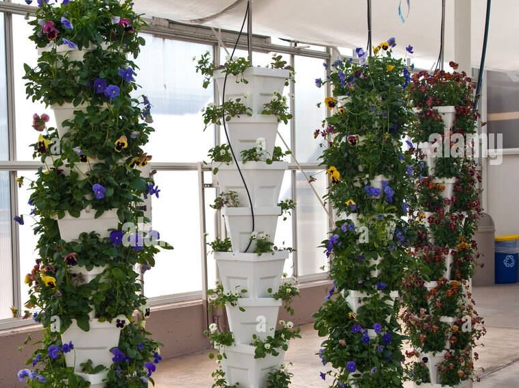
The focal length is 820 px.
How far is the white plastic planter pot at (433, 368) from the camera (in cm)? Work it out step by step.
Opposite edges: (433, 352), (433, 384)
True span ≈ 19.1 cm
Apparent span = 384 - 352 = 32 px
Depth = focal length * true span / apparent span = 820 * 19.1 / 32 = 489.4 cm
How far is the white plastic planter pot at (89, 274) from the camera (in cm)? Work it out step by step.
Opposite edges: (69, 268), (103, 270)
True span ≈ 12.0 cm
Apparent span = sqrt((103 - 69)^2 + (270 - 268)^2) = 34 px
Depth = focal length * true span / apparent span = 820 * 12.0 / 34 = 289.4 cm
